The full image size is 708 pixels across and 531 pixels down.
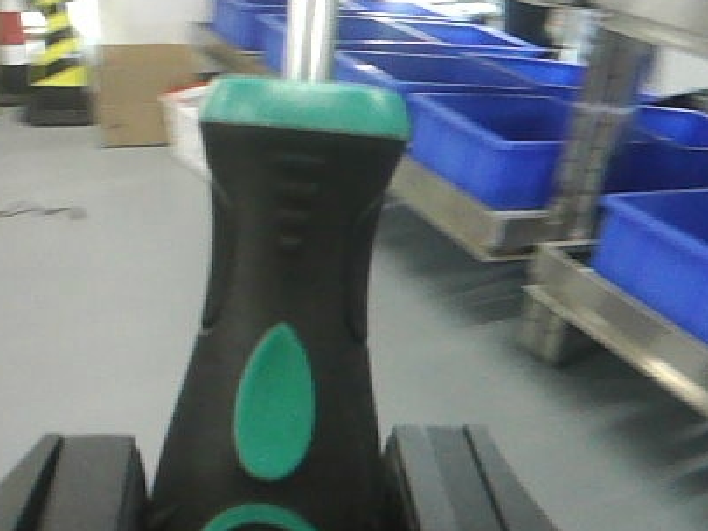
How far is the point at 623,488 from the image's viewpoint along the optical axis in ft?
5.615

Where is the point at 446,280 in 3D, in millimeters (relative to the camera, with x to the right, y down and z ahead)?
(247, 41, 2368)

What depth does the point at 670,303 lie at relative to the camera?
5.058 ft

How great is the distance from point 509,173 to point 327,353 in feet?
5.905

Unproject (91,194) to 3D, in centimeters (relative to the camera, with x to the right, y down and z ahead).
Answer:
(-83.9, -22.7, 270.4)

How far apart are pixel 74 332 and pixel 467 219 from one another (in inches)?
37.76

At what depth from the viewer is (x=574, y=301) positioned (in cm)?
169.8

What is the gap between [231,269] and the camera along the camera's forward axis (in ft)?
0.360

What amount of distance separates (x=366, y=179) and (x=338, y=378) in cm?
2.6

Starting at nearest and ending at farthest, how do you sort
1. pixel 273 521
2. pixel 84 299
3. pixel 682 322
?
pixel 273 521
pixel 682 322
pixel 84 299

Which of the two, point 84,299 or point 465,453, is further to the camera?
point 84,299

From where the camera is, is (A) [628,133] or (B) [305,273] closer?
(B) [305,273]

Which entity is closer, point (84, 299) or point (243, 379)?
point (243, 379)

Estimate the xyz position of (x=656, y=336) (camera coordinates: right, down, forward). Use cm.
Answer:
(51.3, 12.2, 155.0)

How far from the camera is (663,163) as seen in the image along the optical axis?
6.830ft

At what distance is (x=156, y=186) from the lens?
2.794 meters

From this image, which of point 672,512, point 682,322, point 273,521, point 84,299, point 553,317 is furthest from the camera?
point 84,299

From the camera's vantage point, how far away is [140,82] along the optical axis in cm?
298.2

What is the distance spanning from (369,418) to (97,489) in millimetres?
39

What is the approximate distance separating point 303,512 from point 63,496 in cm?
2.8

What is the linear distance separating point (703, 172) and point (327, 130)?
2134 mm

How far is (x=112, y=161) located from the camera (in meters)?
2.945

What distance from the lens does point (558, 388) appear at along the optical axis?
77.68 inches
